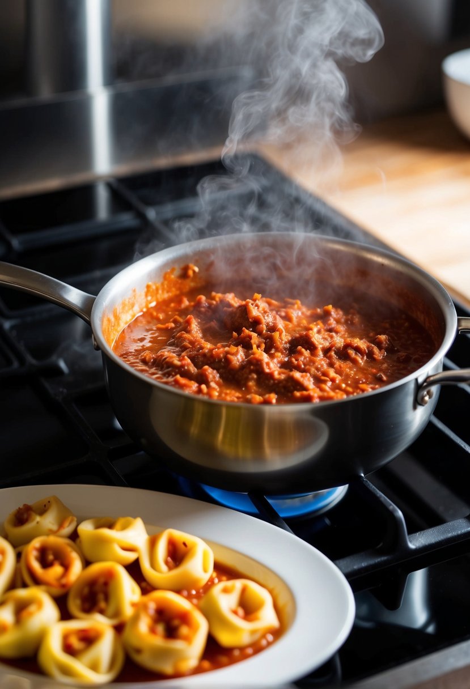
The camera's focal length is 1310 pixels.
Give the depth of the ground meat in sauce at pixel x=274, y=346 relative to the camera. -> ~82.5 cm
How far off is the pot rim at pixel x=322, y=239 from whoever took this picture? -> ~89.1 cm
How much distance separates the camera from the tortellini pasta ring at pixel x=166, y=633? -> ~66.4 cm
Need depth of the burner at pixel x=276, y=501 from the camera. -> ~79.4 cm
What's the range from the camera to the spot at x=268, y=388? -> ~79.4 cm
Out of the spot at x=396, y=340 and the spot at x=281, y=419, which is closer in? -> the spot at x=281, y=419
